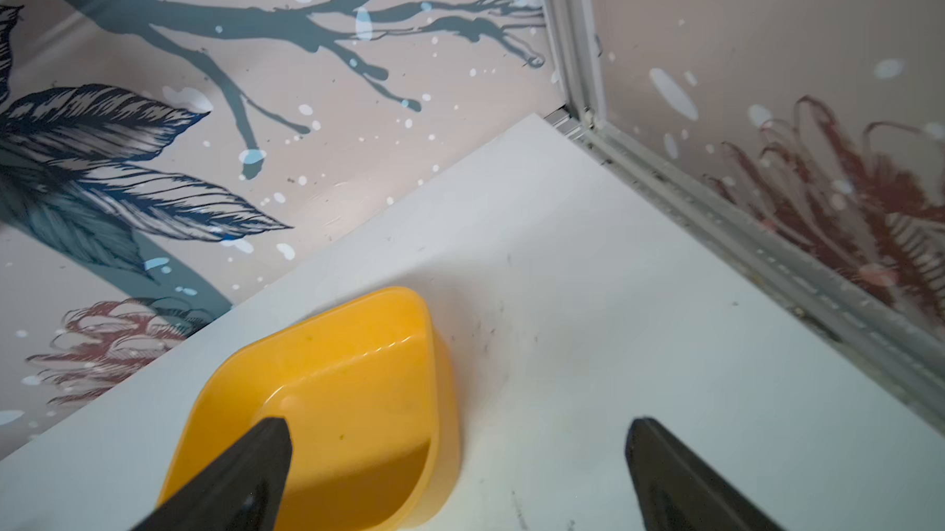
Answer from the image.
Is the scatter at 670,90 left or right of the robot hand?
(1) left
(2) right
2
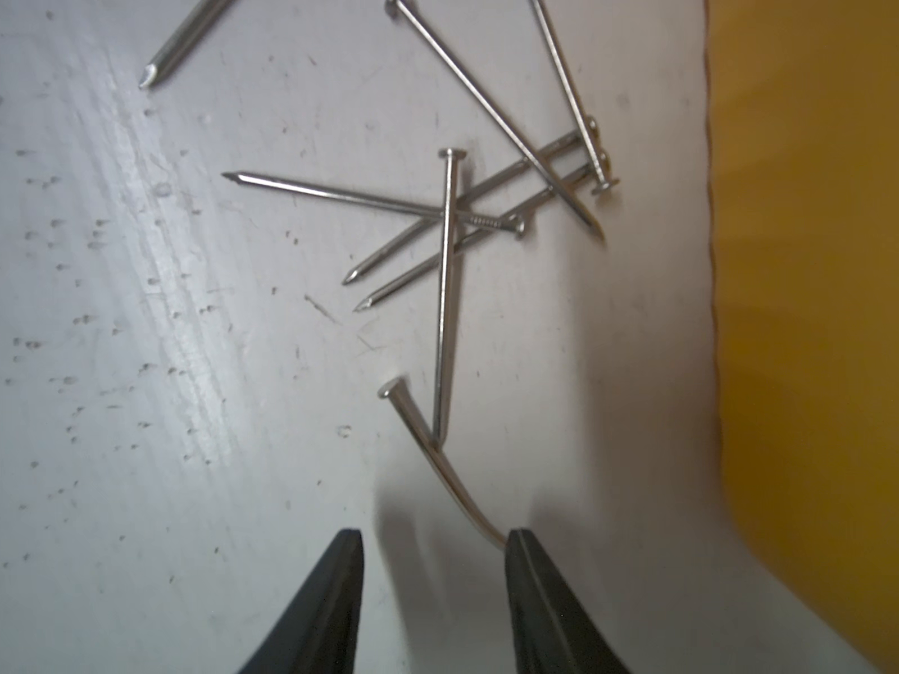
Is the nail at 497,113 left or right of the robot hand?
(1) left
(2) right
2
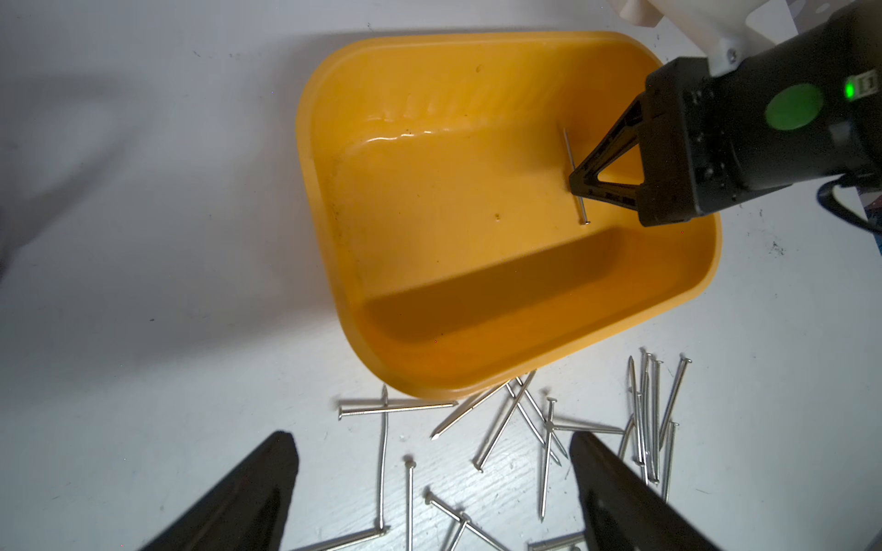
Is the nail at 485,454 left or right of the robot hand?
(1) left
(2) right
2
